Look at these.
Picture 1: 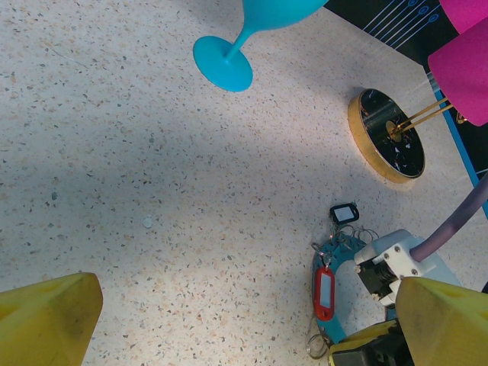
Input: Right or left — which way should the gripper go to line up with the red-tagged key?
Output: Right.
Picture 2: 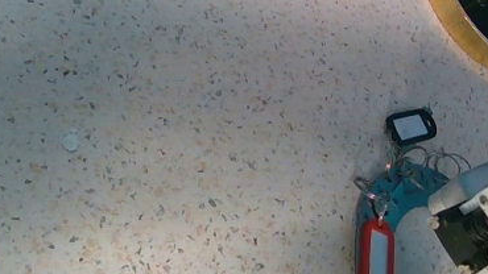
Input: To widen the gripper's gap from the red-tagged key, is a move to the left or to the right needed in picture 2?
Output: Left.
